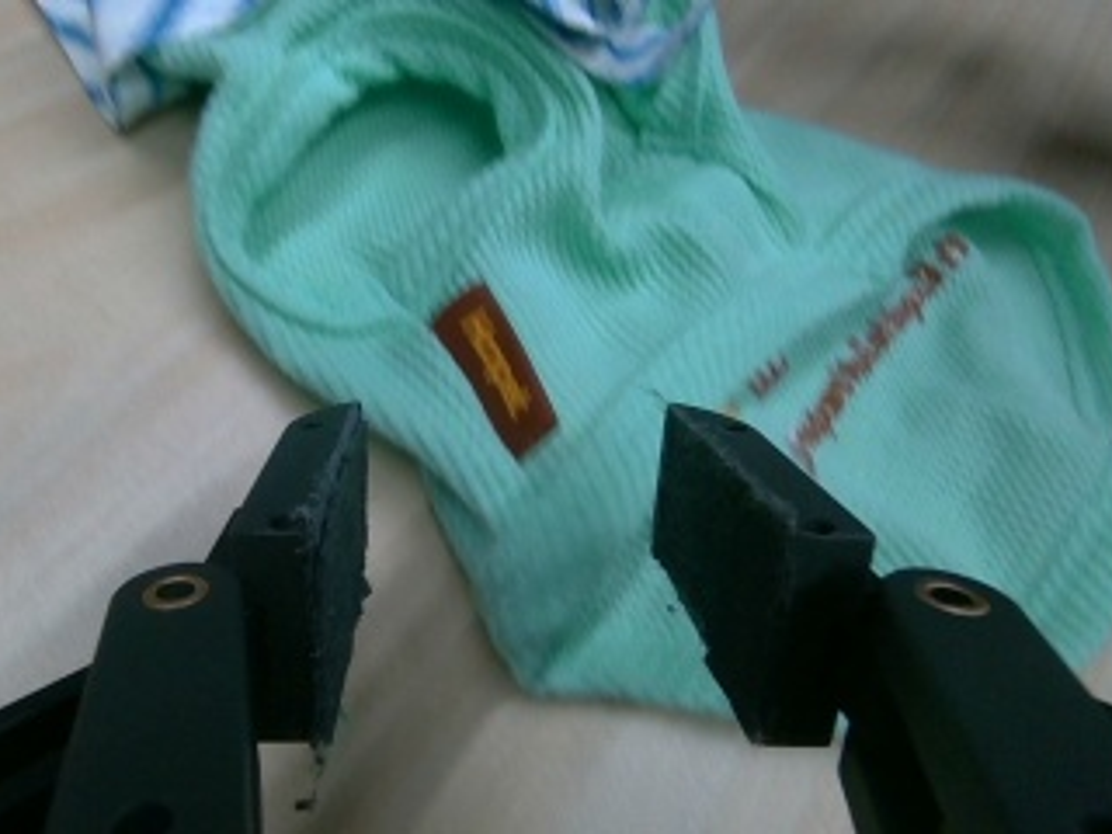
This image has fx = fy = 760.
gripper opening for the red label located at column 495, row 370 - 1.1 cm
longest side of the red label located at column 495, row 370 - 3.0 cm
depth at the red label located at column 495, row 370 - 13.5 cm
